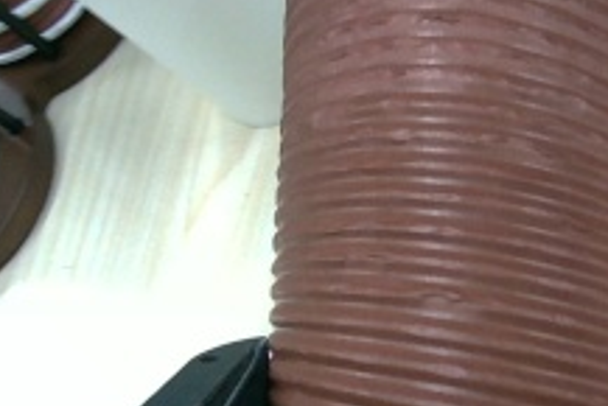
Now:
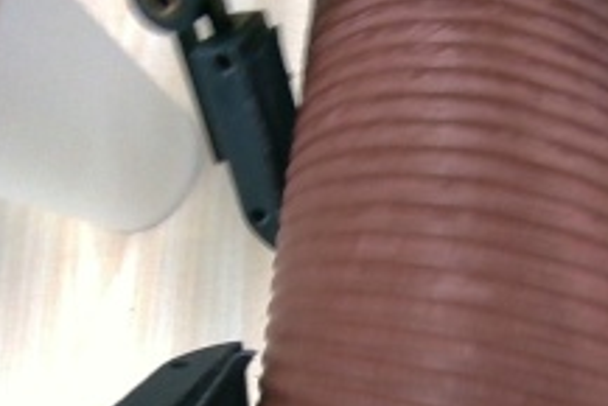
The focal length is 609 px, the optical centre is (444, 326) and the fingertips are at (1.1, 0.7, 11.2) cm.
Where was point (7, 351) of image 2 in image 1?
[122, 219]
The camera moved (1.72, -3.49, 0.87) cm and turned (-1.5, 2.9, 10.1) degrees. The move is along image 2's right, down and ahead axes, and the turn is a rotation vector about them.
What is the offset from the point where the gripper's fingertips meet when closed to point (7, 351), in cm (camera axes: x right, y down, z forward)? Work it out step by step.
Match in image 1: (122, 219)
Lens distortion: small
Without the rotation = (122, 219) rotated by (1.5, -2.9, -10.1) degrees = (64, 262)
Parallax in y = 262 - 351 = -89 px
Pixels from centre = 262 - 326 = -64 px
Depth = (focal length × move down - pixels from centre × move ahead) / parallax = (609 × (-3.49) - (-64) × 0.87) / (-89) = (-2125.41 - (-55.68)) / (-89) = -2069.73 / (-89) = 23.3 cm
Right of the camera ≈ -17.0 cm
Down from the camera ≈ 1.0 cm
Offset = (right, down, depth) - fingertips = (-17.0, 1.0, 23.3) - (1.1, 0.7, 11.2) = (-18.1, 0.3, 12.1) cm
Would closing now pinch that exact spot? no
